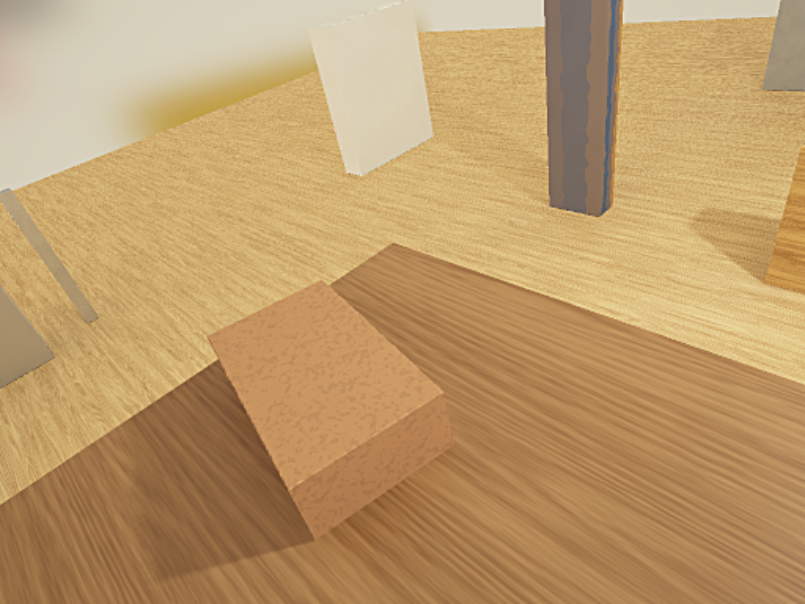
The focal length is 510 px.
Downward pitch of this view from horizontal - 35 deg
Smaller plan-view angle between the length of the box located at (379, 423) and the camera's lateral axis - 57 deg
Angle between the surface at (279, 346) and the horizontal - 0 deg
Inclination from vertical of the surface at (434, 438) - 0 deg
